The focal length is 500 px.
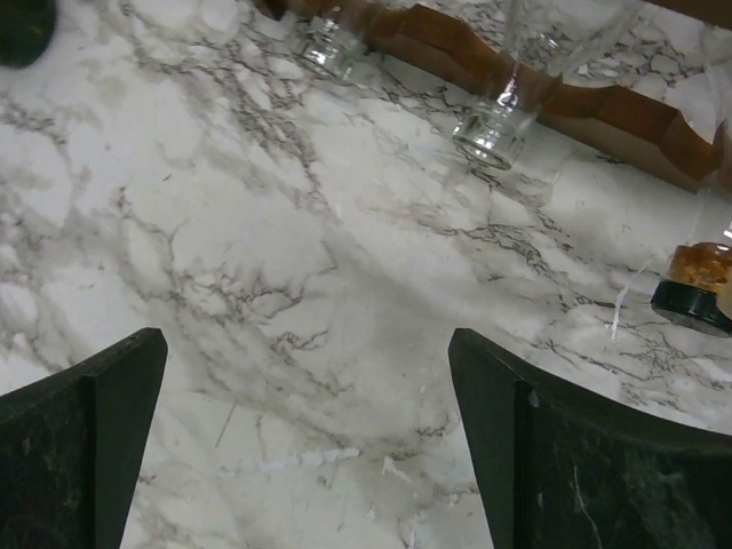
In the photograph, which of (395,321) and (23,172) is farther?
(23,172)

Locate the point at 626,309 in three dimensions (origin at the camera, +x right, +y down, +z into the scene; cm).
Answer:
(12.0, 1.6, 23.9)

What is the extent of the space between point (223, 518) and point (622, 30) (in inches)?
13.09

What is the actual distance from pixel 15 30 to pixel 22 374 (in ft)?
0.768

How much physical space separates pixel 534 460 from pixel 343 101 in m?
0.235

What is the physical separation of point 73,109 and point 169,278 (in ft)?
0.486

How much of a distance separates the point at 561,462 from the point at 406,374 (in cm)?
17.9

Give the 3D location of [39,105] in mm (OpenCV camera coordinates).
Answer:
(-237, -123, 340)

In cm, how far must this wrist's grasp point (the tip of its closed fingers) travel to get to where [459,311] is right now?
12.6

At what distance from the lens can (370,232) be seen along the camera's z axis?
272 millimetres

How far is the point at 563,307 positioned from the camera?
0.245 m

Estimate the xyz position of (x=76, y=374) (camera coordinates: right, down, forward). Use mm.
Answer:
(-61, 21, 99)

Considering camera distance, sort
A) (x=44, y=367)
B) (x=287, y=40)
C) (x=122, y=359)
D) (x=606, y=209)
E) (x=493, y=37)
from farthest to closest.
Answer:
(x=44, y=367), (x=287, y=40), (x=493, y=37), (x=606, y=209), (x=122, y=359)

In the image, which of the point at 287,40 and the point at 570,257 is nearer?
the point at 570,257

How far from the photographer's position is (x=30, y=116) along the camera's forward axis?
34.1cm

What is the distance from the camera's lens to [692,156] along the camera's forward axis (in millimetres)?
214

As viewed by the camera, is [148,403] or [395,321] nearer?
[148,403]

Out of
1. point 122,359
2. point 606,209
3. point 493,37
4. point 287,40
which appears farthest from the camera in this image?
point 287,40

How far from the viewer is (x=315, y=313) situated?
276mm

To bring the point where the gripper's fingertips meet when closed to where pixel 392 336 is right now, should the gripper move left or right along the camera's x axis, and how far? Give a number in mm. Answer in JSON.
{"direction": "right", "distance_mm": 31}

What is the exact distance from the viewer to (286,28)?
0.967 ft

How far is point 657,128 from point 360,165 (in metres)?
0.138

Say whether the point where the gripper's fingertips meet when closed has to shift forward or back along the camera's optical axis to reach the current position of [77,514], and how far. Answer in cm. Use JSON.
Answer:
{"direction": "back", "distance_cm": 5.7}

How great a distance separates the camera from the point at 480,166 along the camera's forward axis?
26.0cm

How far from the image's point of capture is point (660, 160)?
0.216 meters

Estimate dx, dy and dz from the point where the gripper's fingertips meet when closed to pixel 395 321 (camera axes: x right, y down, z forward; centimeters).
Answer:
(3.2, 0.5, 11.6)

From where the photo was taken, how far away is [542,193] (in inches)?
9.91
